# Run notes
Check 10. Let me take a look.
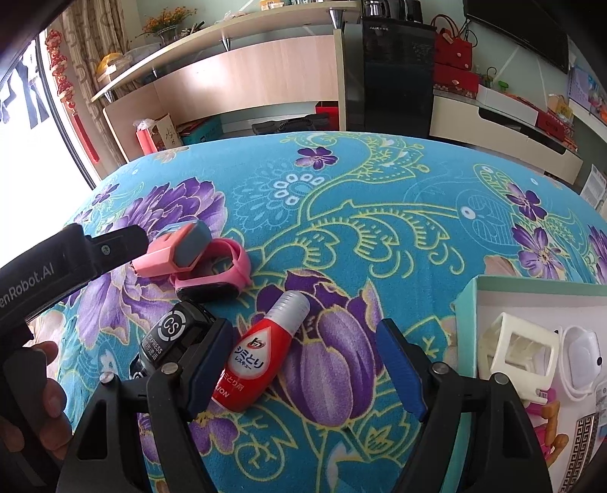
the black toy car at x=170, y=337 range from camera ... 10.3 cm
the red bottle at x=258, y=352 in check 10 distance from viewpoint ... 10.6 cm
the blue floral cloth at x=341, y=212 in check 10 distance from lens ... 17.6 cm
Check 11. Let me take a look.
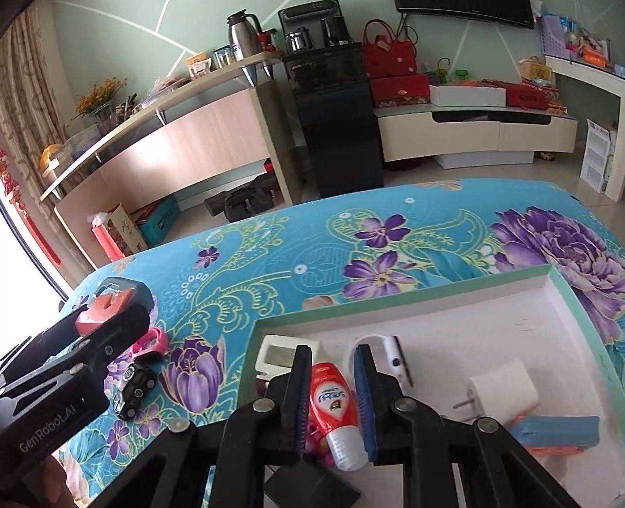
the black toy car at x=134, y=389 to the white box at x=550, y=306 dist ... 43.0 cm
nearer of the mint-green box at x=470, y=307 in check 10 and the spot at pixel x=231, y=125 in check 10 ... the mint-green box at x=470, y=307 in check 10
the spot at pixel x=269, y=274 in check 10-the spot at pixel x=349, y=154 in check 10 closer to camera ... the spot at pixel x=269, y=274 in check 10
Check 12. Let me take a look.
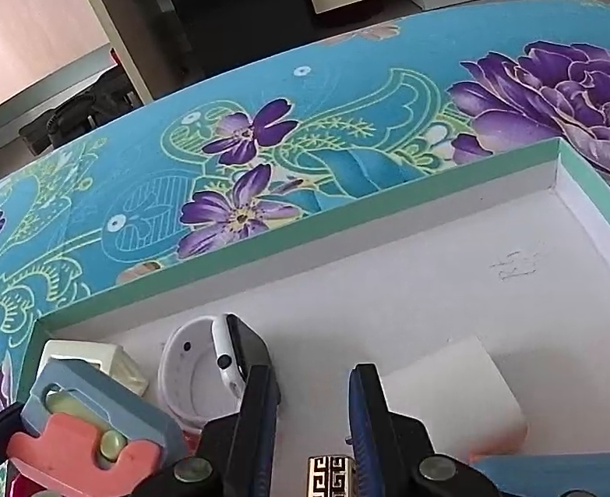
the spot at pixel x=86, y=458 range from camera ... 13.9 cm
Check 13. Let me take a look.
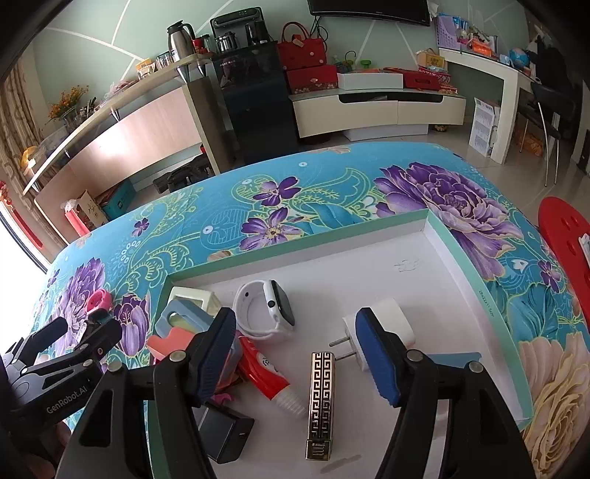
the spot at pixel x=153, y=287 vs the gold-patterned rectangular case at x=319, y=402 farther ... the spot at pixel x=153, y=287
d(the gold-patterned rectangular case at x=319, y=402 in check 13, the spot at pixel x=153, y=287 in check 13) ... 23.8 cm
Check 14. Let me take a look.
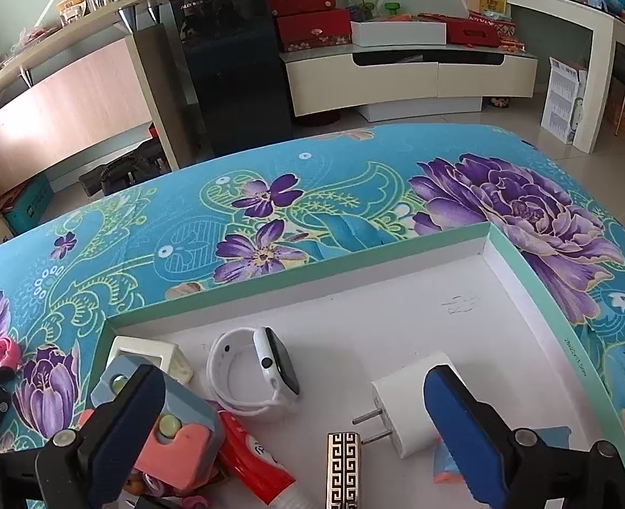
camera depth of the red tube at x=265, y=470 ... 12.9 cm
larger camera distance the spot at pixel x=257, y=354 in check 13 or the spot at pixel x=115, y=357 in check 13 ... the spot at pixel x=115, y=357 in check 13
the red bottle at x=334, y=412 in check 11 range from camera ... 13.2 cm
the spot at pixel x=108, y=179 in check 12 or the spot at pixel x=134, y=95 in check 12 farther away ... the spot at pixel x=134, y=95 in check 12
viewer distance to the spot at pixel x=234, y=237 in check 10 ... 17.5 cm
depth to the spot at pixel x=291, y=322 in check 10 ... 11.9 cm
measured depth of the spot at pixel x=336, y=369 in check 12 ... 19.4 cm
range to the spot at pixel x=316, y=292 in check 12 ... 22.2 cm
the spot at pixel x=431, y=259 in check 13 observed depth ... 19.7 cm
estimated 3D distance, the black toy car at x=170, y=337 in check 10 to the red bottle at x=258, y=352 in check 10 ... 4.8 cm
